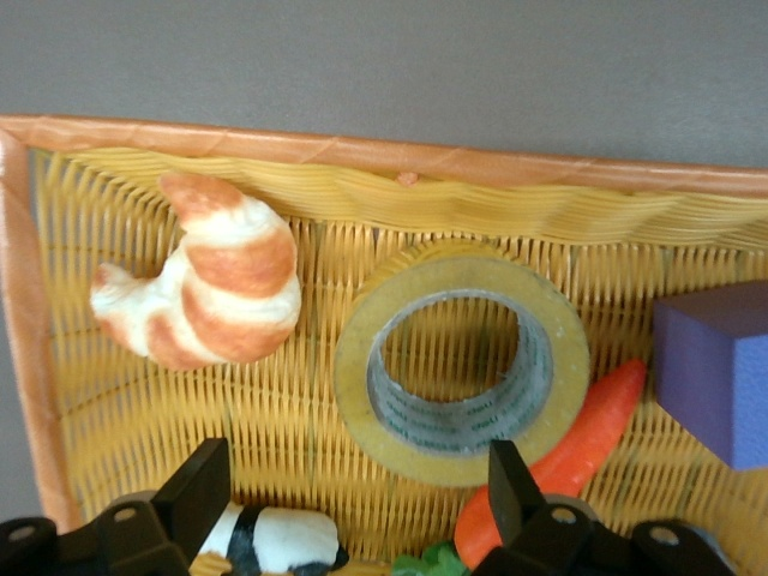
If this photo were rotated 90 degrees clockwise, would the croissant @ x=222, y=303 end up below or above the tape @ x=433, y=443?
above
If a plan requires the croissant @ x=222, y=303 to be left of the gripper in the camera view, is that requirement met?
yes
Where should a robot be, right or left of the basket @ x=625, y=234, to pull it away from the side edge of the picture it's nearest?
left
